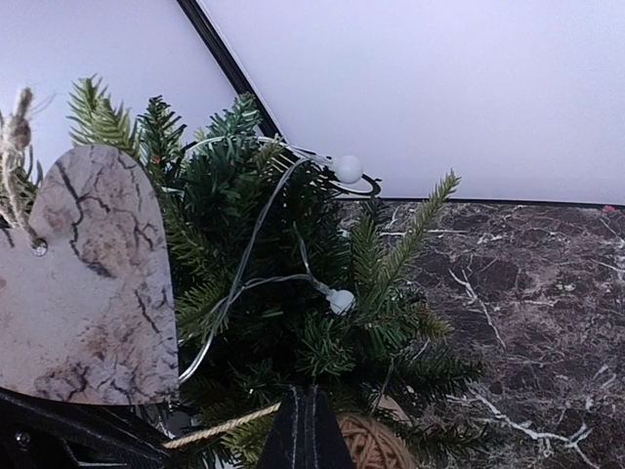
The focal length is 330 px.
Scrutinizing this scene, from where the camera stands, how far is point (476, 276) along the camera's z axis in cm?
45.3

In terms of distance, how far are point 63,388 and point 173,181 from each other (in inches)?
3.96

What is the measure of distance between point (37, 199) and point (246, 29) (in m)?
0.75

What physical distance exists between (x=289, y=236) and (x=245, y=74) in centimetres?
72.3

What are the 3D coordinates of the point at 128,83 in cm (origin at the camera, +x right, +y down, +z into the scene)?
(-38.3, -33.1, 61.1)

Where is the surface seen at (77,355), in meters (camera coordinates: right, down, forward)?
(-0.062, 0.033, 0.073)

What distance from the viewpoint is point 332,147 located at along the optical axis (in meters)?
0.78

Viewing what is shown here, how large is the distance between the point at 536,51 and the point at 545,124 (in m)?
0.12

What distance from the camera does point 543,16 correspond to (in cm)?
30.5

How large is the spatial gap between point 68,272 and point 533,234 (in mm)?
562

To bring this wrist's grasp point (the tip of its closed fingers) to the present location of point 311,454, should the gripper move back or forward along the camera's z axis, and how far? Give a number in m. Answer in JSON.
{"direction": "back", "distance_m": 0.030}

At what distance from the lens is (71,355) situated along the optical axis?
0.236 feet

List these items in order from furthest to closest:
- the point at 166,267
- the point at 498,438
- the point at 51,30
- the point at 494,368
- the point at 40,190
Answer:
1. the point at 51,30
2. the point at 494,368
3. the point at 498,438
4. the point at 166,267
5. the point at 40,190

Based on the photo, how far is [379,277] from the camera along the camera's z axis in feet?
0.67

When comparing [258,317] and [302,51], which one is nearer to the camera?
[258,317]

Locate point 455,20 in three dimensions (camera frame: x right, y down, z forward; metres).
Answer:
(0.229, -0.324, 0.396)

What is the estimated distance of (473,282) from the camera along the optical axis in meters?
0.45

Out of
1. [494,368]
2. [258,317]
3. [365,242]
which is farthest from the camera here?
[494,368]

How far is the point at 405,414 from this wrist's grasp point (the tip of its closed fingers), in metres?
0.33

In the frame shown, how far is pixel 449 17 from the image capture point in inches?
15.66

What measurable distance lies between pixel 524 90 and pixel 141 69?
752 mm

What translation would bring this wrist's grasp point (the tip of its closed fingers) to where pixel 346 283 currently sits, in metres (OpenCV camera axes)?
(0.027, -0.021, 0.118)

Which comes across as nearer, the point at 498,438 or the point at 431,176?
the point at 498,438

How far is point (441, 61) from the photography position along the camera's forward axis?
0.46 metres

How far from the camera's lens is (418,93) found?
0.54 meters

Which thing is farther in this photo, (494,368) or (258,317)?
(494,368)

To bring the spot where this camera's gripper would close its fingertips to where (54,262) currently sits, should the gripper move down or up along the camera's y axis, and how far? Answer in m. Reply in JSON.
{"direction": "up", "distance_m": 0.045}
